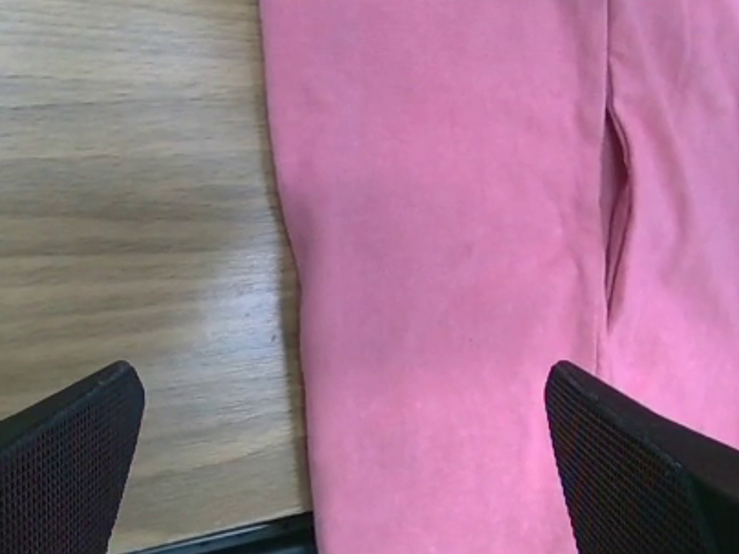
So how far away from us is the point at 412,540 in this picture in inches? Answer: 10.2 inches.
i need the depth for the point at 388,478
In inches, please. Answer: 9.9 inches.
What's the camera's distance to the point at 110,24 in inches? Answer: 7.3 inches.
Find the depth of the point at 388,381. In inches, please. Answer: 9.7 inches.
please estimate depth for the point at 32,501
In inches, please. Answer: 4.0 inches.
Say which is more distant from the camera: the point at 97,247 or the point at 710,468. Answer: The point at 97,247.
